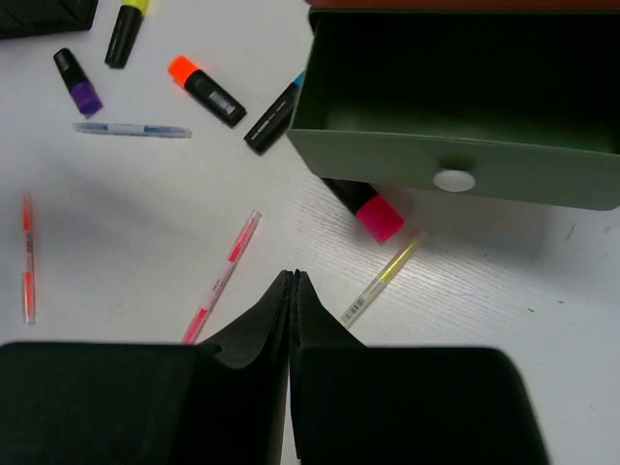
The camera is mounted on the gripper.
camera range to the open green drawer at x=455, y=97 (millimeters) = 250
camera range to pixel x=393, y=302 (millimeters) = 309
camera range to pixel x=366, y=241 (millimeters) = 326
